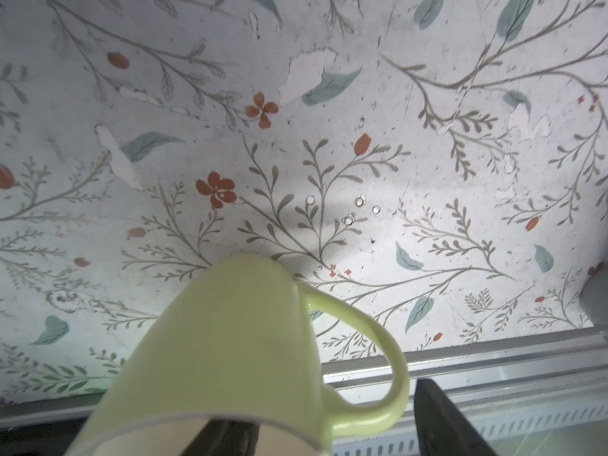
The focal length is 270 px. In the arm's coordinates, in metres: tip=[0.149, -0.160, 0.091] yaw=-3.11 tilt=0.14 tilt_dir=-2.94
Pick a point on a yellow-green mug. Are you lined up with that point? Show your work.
Yellow-green mug: pixel (226, 357)
Where the gripper would land: (318, 259)
Error right in the image ≈ -0.033 m
Error up in the image ≈ 0.019 m, after correcting for the viewing angle (in raw pixels, the point is below the landing spot)
Image right, in the arm's axes = (cos(yaw), sin(yaw)) = (cos(-3.11), sin(-3.11)) = (-1.000, -0.032)
Image up, in the arm's axes = (-sin(yaw), cos(yaw)) = (0.032, -1.000)
Move = error right · image right + error up · image up = -0.033 · (-1.000, -0.032) + 0.019 · (0.032, -1.000) = (0.034, -0.018) m
Goal = tip + move = (0.149, -0.160) + (0.034, -0.018) = (0.183, -0.178) m
Distance to move = √(0.034² + (-0.018)²) = 0.038 m
Lined up (within 0.02 m)? 0.038 ≥ 0.02, so no
